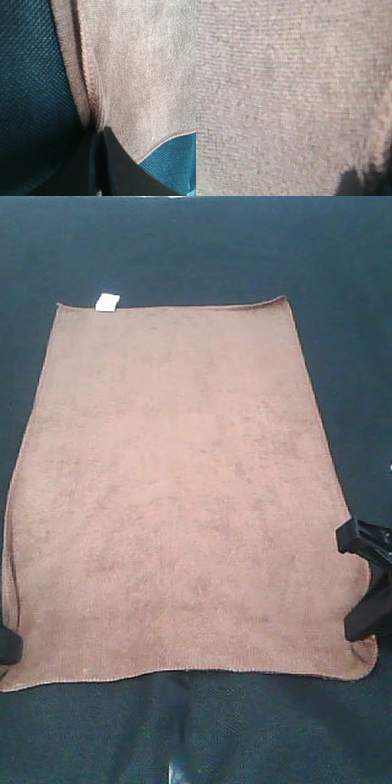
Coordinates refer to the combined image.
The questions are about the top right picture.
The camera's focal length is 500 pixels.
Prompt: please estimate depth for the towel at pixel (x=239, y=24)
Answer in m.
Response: 0.131

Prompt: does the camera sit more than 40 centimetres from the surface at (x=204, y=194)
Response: no

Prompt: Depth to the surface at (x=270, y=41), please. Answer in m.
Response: 0.126

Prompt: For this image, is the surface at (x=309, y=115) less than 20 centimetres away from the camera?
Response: yes

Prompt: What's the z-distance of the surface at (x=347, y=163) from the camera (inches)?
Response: 4.8

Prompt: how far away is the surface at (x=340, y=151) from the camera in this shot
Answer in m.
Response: 0.121

